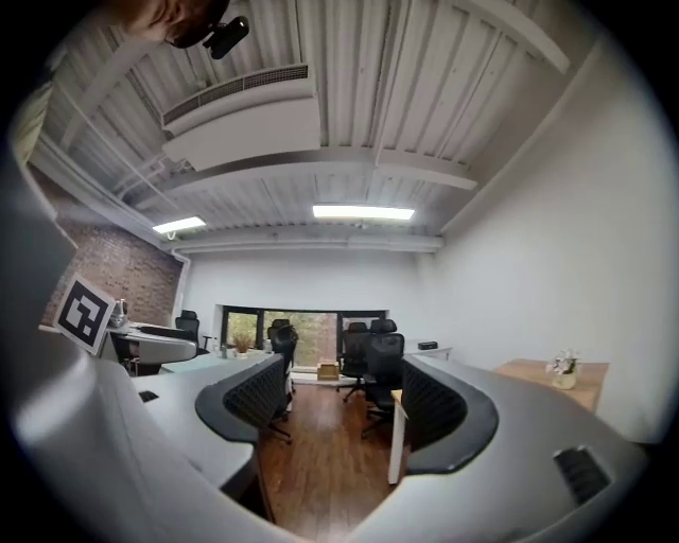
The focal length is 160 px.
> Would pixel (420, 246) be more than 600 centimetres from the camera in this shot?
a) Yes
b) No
b
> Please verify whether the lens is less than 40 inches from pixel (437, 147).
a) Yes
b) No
b
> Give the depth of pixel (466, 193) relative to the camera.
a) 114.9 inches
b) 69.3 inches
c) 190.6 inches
b
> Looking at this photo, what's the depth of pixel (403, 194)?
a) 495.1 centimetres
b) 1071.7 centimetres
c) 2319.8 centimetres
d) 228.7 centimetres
d
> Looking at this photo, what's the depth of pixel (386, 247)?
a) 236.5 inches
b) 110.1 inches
b
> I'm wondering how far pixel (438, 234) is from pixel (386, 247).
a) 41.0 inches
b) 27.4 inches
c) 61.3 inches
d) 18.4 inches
a
